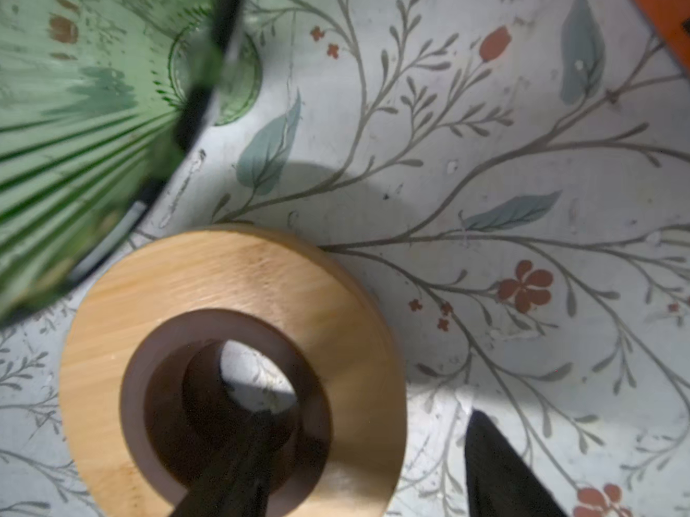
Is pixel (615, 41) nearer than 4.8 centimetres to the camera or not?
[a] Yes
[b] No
[b]
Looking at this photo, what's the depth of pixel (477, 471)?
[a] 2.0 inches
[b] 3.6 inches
[b]
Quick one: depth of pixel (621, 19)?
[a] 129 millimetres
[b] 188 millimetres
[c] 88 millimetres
[c]
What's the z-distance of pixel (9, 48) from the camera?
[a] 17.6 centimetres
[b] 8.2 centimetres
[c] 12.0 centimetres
[c]
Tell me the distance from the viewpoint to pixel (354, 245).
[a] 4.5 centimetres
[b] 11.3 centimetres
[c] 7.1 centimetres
[b]
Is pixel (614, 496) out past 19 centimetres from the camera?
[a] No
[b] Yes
[a]
